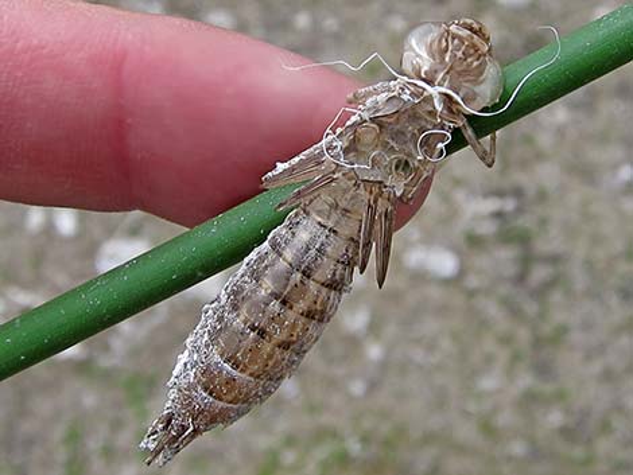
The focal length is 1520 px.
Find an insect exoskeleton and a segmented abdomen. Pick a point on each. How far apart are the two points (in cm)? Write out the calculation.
Insect exoskeleton: at (327, 230), depth ≈ 12.5 cm
Segmented abdomen: at (263, 320), depth ≈ 12.5 cm
Gap across the image ≈ 0.9 cm
Depth gap = 12.5 - 12.5 = 0.0 cm
Straight-line distance = √(gap across the image² + depth gap²) = √(0.9² + 0.0²) = 0.9 cm
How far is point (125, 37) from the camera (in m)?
0.156
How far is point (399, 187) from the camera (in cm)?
12.5
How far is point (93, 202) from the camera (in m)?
0.164
